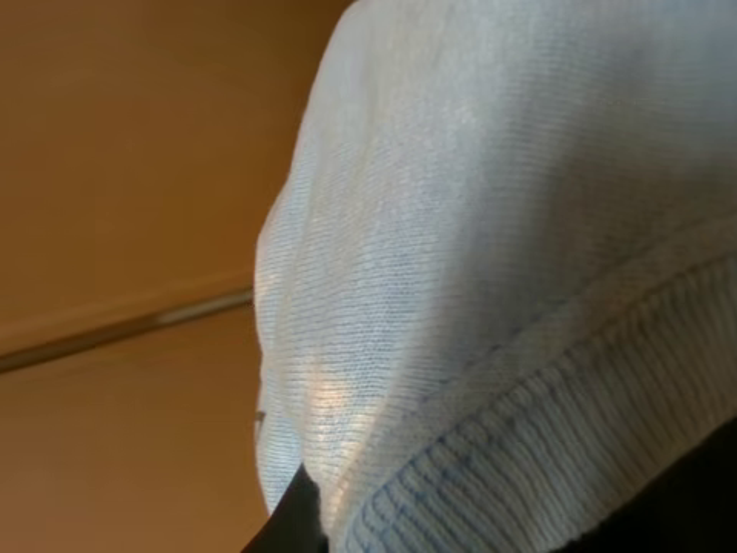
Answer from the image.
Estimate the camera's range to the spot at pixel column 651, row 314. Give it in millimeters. ~66 millimetres.
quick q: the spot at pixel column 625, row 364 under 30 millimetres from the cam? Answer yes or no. No.
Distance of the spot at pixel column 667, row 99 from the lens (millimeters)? ~71 millimetres.
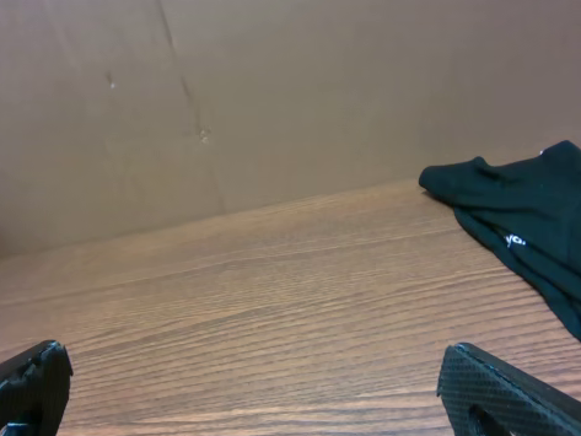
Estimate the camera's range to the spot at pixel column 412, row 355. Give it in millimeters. ~326 millimetres.
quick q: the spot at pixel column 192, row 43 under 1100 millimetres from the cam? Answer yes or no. Yes.
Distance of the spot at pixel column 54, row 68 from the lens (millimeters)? ~524 millimetres.
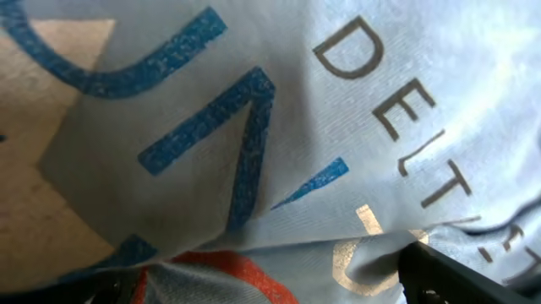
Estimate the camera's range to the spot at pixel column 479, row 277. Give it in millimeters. ~67 millimetres.
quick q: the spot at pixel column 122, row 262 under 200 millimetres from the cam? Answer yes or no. Yes.
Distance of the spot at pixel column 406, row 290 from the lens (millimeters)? ~92 millimetres.
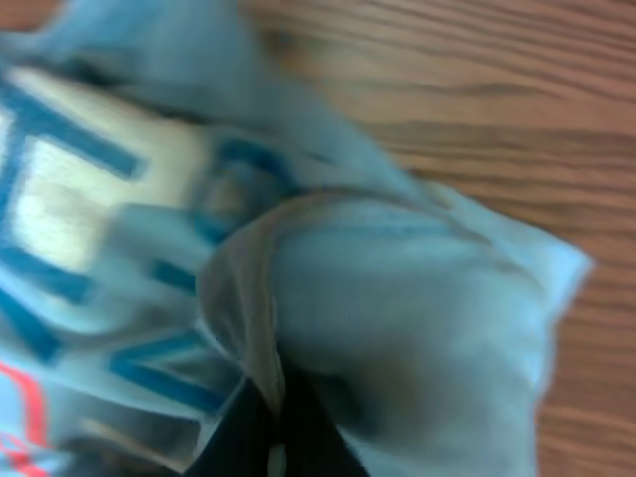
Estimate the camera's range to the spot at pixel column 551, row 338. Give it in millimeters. ~184 millimetres.
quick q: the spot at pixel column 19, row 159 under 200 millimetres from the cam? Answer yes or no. Yes.
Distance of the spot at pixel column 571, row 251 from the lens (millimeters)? ~167 millimetres.
